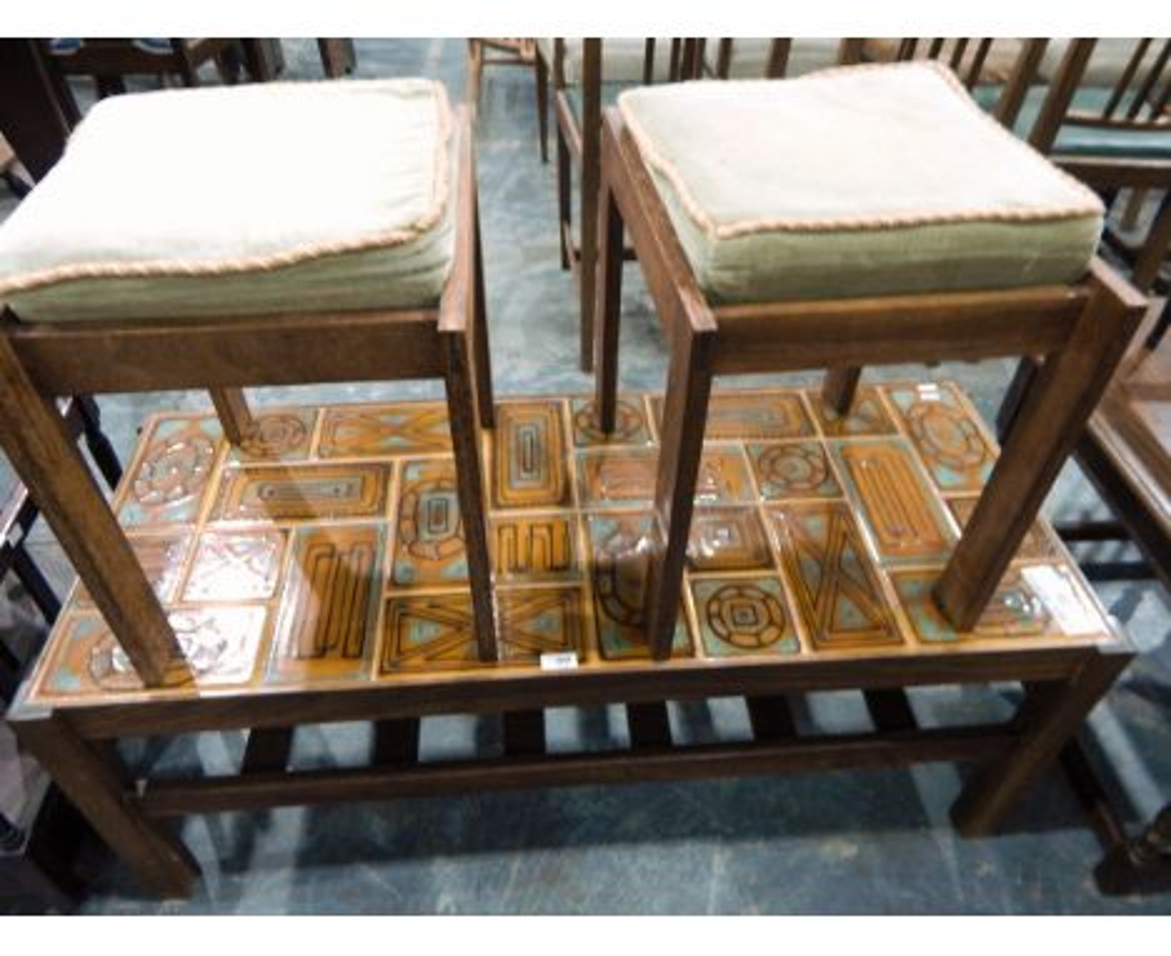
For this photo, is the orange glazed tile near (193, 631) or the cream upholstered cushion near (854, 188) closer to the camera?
The cream upholstered cushion.

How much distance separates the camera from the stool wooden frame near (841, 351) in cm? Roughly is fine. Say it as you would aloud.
Ninety centimetres.

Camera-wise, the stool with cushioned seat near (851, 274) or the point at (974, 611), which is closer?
The stool with cushioned seat near (851, 274).

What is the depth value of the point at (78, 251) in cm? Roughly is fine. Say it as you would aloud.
Eighty-three centimetres.

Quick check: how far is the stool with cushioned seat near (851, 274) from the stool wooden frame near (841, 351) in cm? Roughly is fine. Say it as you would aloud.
Seven centimetres.

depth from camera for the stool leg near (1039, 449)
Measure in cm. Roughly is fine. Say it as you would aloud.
Ninety-six centimetres.

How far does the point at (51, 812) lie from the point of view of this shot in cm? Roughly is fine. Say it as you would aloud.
One hundred nineteen centimetres.

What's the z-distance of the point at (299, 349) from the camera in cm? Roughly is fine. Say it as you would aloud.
Eighty-seven centimetres.

